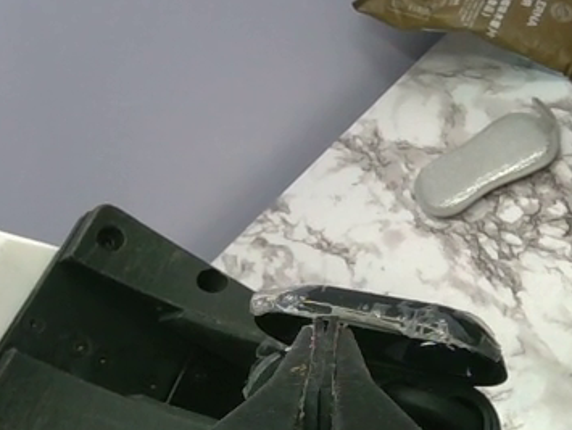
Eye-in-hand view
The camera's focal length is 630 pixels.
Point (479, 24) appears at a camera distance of 28 inches.
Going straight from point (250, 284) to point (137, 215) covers 6 inches.
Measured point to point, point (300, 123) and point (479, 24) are 10 inches apart.
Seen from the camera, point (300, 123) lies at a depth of 33 inches.
